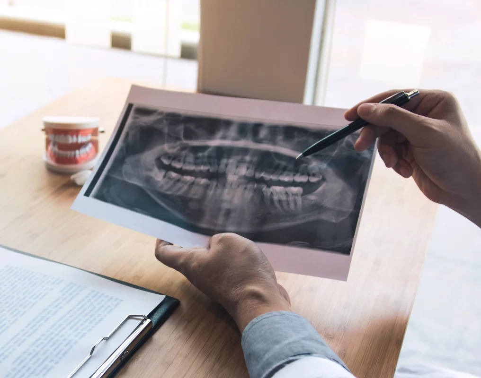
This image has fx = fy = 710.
Input: Which object, the black ballpoint pen at (356, 124) or the white paper document at (233, 177), has the longer longest side? Reply in plain English.
Output: The white paper document wins.
Input: How much jaw opening does the black ballpoint pen at (356, 124) require? Reply in plain English.
Output: Somewhere near 0.4 inches.
Input: Before I do anything, I need to know how wide the dental teeth model is. Reply in plain English.
Output: Just about 2.8 inches.
Input: Work out whether the dental teeth model or the black ballpoint pen at (356, 124) is the more distant one. Reply in plain English.
Output: That would be the dental teeth model.
